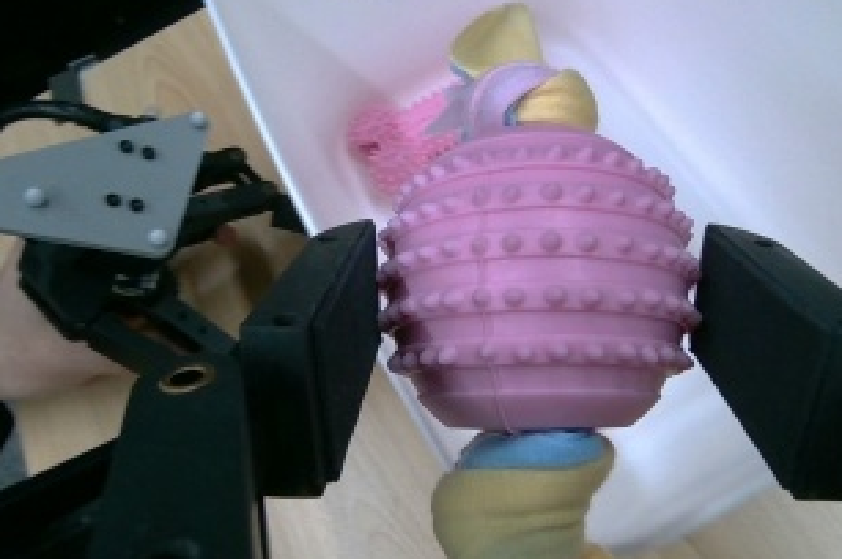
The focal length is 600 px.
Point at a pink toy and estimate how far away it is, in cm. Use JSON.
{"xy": [536, 278], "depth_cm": 8.3}
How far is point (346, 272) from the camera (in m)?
0.086
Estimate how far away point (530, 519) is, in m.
0.080
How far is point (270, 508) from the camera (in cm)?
27.5
